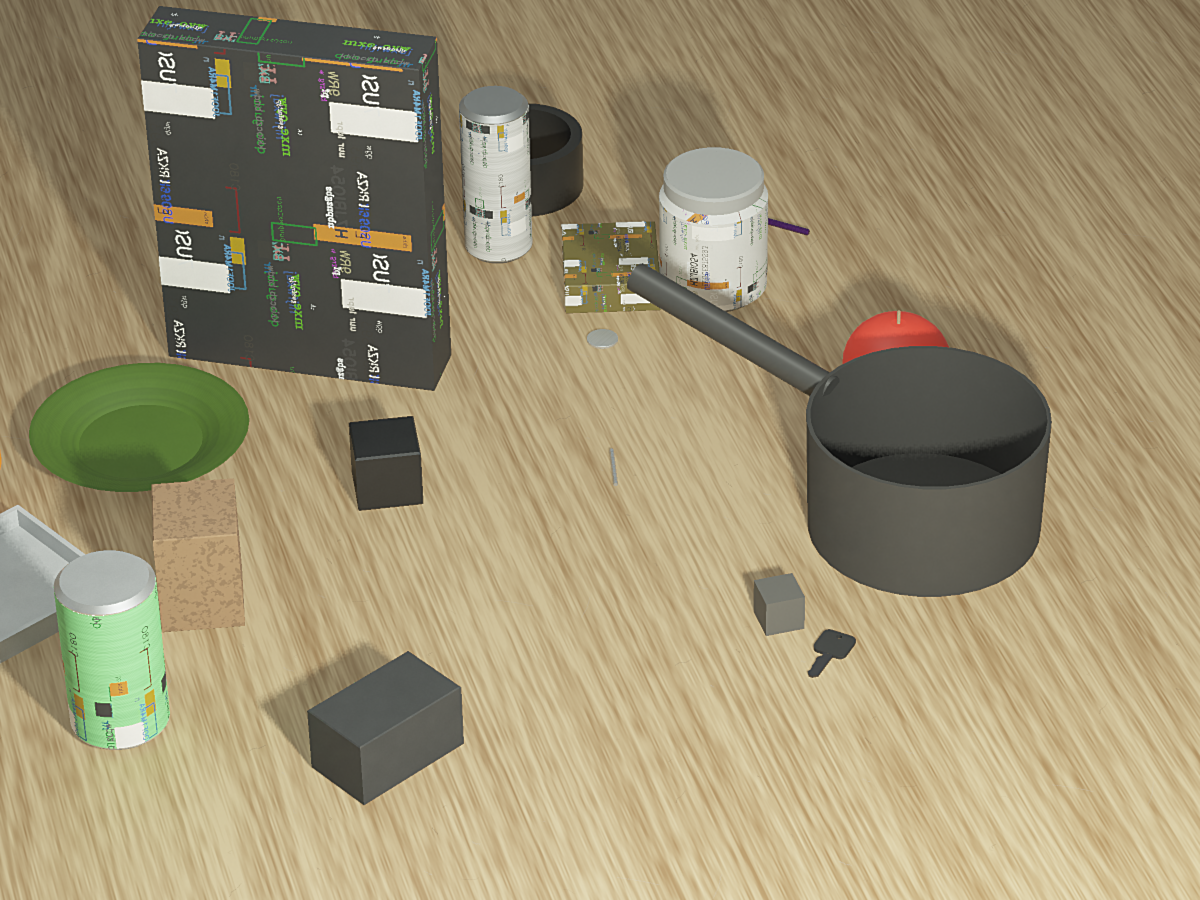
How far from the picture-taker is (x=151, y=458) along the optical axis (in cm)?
281.2

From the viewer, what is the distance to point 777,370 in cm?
273.9

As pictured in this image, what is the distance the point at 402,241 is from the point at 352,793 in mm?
475

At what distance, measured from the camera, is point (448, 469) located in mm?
2803

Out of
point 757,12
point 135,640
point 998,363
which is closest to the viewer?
point 135,640

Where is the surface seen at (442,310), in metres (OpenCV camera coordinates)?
(-0.117, -0.103, 2.873)

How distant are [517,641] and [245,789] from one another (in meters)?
0.230

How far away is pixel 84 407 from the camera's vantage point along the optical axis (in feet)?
9.367

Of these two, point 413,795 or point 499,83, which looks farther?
point 499,83

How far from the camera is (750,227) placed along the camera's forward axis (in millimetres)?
2917

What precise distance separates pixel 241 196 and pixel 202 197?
31mm

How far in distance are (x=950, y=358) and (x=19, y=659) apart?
68.7cm

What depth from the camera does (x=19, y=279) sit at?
3010mm

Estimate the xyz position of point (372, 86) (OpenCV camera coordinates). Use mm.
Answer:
(-161, -256, 2734)

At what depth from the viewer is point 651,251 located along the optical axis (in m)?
2.982

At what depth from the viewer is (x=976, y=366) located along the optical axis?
274.9cm

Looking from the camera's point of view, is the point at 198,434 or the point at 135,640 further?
the point at 198,434

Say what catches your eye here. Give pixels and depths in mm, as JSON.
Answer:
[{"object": "box", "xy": [606, 265], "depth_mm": 2968}, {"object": "plate", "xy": [138, 427], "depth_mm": 2843}]
